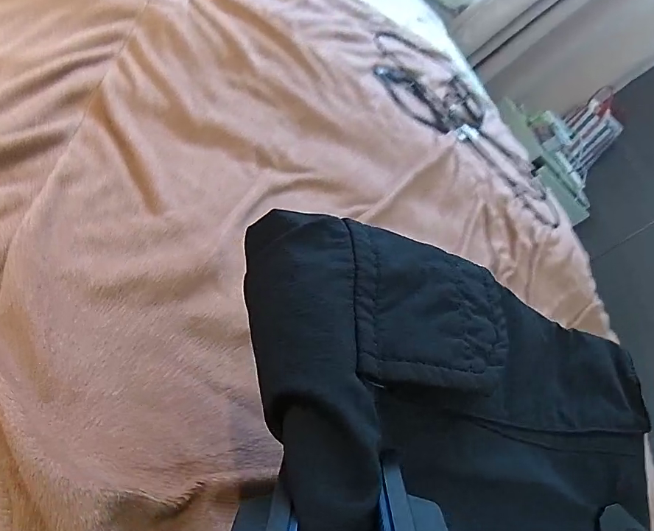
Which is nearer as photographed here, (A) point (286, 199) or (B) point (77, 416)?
(B) point (77, 416)

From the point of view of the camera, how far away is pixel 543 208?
1.850 feet

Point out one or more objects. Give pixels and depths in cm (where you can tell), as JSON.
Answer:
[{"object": "black pants", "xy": [449, 364]}, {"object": "orange blanket", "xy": [37, 165], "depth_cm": 17.6}]

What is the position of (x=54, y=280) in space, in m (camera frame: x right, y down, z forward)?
(-0.104, 0.002, 0.152)

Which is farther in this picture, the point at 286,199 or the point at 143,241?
the point at 286,199

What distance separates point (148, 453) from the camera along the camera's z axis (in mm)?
138

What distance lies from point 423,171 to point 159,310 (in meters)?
0.29

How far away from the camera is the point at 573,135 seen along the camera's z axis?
1455 mm

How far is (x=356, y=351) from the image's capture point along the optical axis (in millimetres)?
123

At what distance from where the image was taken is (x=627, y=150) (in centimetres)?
146.1

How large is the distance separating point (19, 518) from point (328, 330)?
11.2 cm

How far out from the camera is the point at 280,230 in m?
0.14

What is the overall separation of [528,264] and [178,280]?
1.267 ft

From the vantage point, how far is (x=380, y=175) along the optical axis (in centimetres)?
35.7

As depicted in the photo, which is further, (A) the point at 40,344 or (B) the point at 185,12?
(B) the point at 185,12

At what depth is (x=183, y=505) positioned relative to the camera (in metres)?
0.14

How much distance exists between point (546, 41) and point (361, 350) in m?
1.62

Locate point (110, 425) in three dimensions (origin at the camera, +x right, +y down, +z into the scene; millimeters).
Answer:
(-74, 51, 135)
